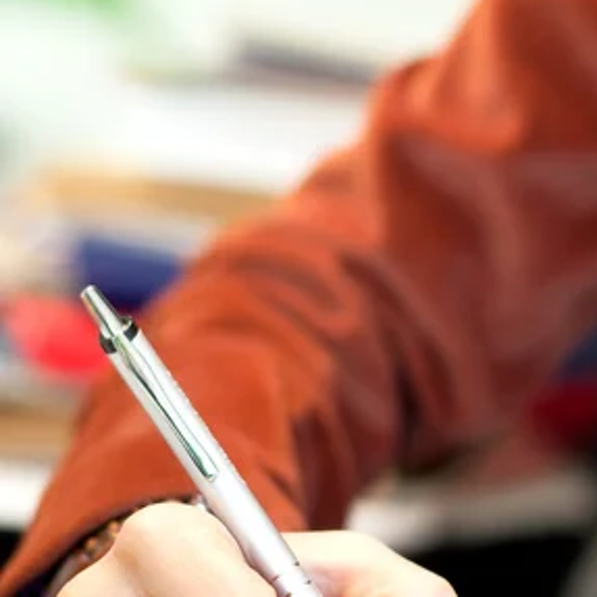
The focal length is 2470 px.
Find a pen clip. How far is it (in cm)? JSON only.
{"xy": [167, 408], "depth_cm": 54.6}
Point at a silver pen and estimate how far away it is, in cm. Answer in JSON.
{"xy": [231, 498], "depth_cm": 54.8}
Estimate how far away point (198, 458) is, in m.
0.548
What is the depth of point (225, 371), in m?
0.671
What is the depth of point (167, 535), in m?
0.539
